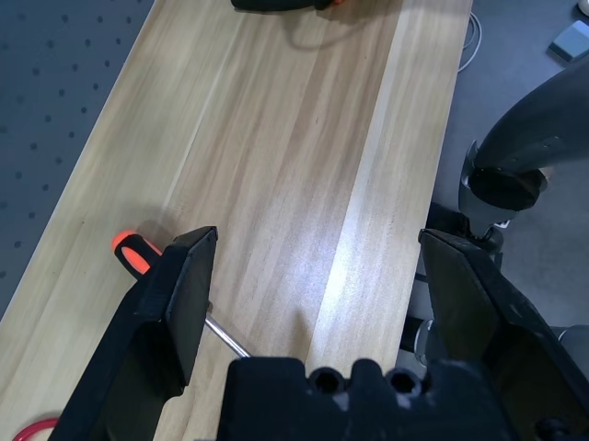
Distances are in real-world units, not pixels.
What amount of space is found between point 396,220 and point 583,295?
683mm

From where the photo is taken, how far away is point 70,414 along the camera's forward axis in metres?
0.061

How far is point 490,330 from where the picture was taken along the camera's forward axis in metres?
0.080

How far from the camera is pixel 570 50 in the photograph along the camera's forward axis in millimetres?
842

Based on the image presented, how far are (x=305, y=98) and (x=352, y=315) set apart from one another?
0.166 metres

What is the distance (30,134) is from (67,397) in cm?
18.8

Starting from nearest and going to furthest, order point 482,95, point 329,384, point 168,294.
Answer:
point 329,384
point 168,294
point 482,95

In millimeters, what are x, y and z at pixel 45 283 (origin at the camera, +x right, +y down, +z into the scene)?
(-189, 47, 276)

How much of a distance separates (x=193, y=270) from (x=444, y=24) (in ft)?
0.928

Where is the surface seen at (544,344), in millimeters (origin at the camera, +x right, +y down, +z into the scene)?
(49, 24, 70)

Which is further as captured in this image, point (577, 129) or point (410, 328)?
point (410, 328)

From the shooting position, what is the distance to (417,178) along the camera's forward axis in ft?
0.812

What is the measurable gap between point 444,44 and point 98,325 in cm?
32.9

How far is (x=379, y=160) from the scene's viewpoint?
25.6 centimetres

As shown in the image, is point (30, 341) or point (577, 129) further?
point (577, 129)

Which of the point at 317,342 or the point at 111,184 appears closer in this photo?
the point at 317,342

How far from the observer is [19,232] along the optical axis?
273mm

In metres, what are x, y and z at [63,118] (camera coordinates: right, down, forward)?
(-0.181, -0.082, 0.286)

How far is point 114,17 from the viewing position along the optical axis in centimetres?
30.8

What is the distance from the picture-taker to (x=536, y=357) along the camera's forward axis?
7.1cm

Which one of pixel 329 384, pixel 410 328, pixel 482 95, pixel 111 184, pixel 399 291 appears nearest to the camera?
pixel 329 384

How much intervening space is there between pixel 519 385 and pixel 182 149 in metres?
0.270

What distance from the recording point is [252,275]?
0.815 feet
